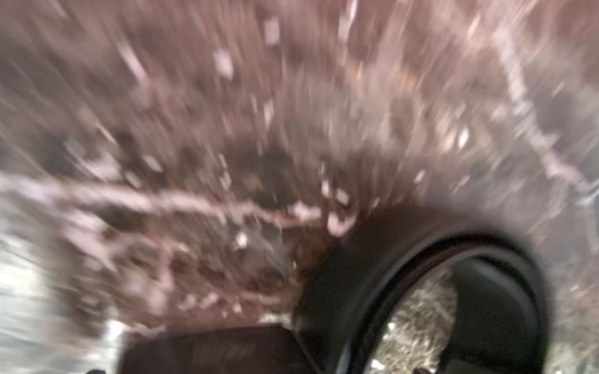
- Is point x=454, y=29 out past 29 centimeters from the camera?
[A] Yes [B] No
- [B]
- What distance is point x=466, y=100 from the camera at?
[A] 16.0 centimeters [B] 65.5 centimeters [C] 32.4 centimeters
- [A]
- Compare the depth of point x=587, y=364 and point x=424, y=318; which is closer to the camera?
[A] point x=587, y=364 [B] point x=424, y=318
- [B]
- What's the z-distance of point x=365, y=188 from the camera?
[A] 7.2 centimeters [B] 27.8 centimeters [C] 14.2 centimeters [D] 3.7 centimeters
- [C]
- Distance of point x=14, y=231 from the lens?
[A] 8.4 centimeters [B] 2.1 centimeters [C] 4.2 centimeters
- [A]
